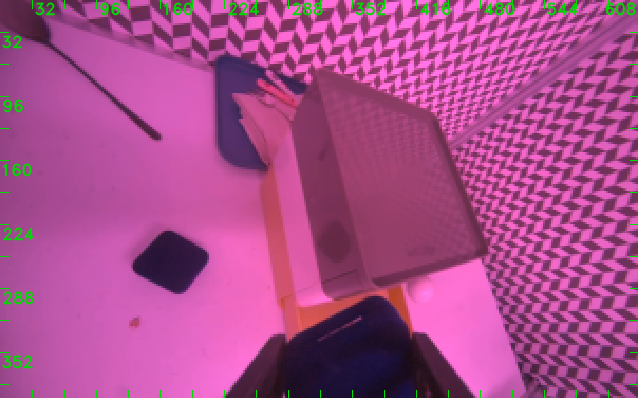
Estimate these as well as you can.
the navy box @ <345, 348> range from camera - 9.4 cm
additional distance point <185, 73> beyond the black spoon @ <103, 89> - 7.6 cm
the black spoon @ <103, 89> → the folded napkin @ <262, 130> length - 20.2 cm
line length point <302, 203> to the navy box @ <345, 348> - 17.8 cm
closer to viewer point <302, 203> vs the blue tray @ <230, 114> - point <302, 203>
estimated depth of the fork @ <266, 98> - 41.6 cm
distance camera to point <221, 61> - 39.7 cm
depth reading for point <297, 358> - 9.2 cm
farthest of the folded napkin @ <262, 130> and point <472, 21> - point <472, 21>
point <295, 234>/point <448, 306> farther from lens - point <448, 306>
